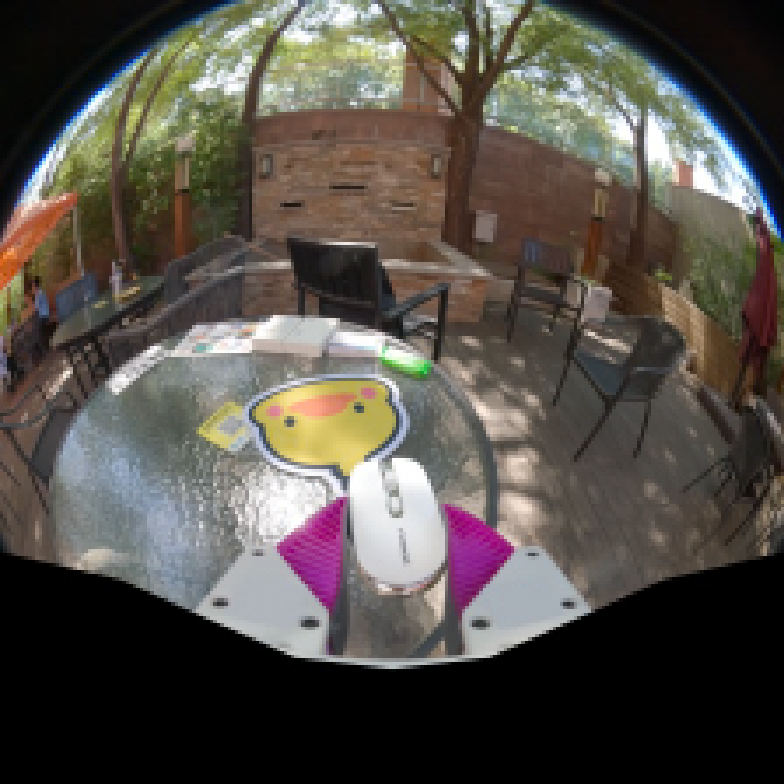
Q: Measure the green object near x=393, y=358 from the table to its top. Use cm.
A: Approximately 2.2 cm
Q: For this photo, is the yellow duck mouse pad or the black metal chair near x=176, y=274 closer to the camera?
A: The yellow duck mouse pad
